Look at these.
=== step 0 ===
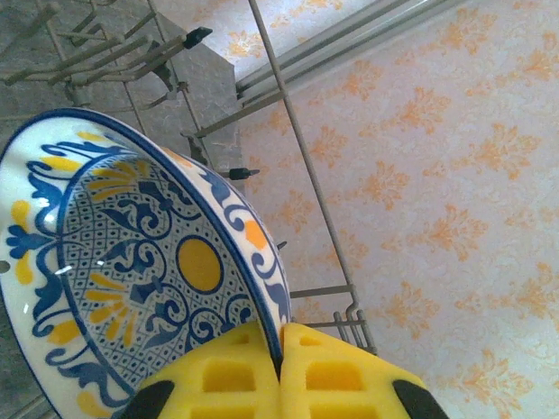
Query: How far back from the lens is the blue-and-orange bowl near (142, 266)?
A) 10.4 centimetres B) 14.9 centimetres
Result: B
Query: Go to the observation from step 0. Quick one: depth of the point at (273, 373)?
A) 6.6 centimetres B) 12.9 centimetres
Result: A
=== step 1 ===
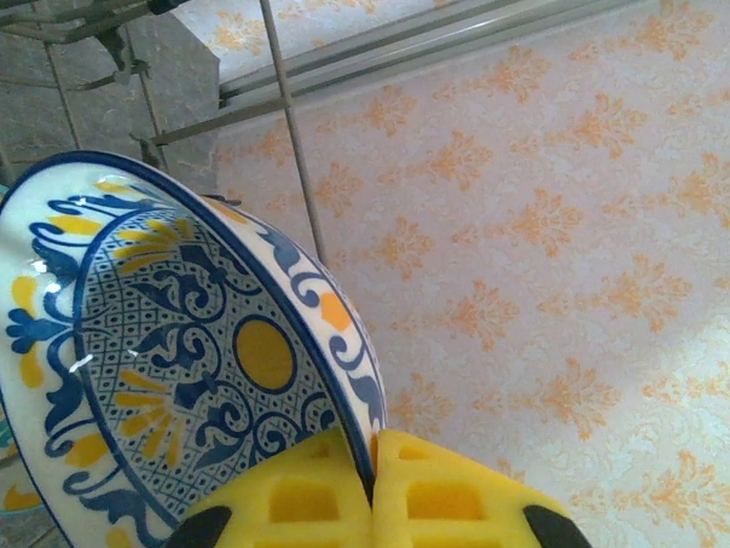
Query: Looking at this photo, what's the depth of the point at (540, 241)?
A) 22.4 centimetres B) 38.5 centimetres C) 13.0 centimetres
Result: B
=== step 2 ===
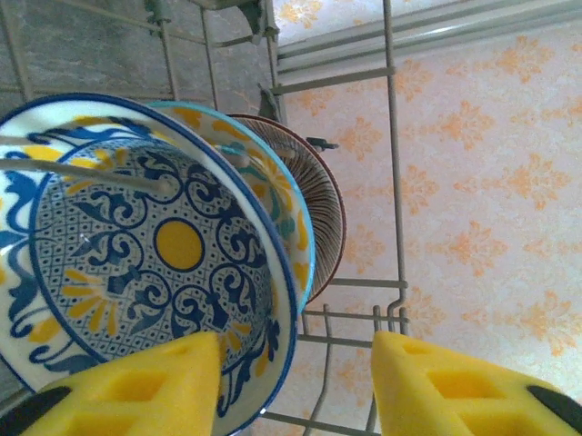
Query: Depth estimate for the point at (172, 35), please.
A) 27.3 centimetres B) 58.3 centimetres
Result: A
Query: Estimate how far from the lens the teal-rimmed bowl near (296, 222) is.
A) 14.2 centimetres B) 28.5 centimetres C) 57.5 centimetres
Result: A
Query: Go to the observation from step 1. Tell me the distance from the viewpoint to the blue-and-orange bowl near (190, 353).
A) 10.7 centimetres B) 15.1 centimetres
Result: B
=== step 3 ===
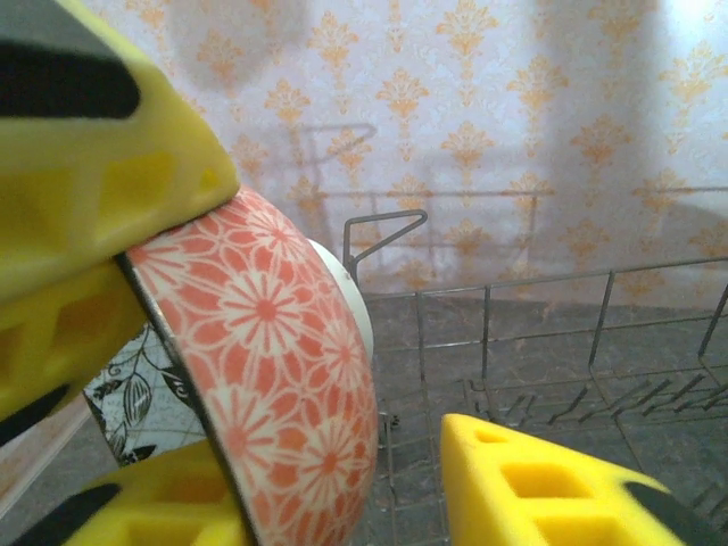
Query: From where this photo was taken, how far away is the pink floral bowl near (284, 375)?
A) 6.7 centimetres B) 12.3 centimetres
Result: A
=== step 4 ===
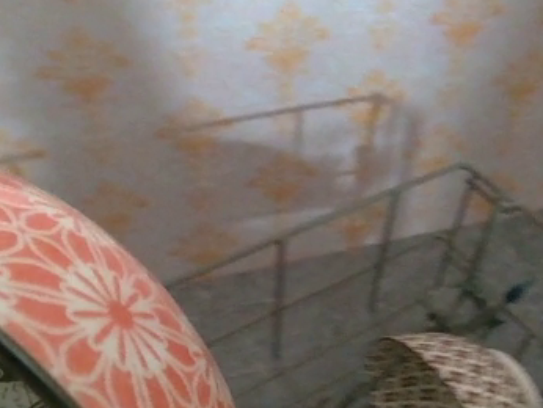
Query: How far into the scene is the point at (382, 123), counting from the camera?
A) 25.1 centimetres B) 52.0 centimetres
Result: B
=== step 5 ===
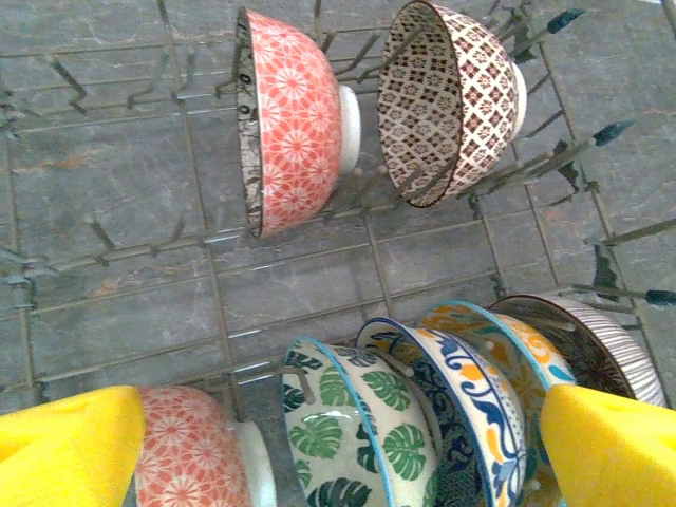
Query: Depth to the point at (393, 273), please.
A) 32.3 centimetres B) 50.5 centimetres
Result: A
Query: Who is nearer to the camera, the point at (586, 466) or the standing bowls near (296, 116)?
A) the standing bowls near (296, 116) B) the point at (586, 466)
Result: B
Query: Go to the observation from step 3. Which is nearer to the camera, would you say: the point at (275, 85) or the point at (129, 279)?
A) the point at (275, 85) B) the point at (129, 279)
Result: B
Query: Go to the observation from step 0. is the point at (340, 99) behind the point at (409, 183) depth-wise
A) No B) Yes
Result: B
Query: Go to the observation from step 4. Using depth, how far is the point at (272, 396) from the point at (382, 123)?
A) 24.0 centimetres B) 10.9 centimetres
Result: A
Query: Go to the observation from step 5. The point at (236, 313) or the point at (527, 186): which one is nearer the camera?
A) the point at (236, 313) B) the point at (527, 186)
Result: A
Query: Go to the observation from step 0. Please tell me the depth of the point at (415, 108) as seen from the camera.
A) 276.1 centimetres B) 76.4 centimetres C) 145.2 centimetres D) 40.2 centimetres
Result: D
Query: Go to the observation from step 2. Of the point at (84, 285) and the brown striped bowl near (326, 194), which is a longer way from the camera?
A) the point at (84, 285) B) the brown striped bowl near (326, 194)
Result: B
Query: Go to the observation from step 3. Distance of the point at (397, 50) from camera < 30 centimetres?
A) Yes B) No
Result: B
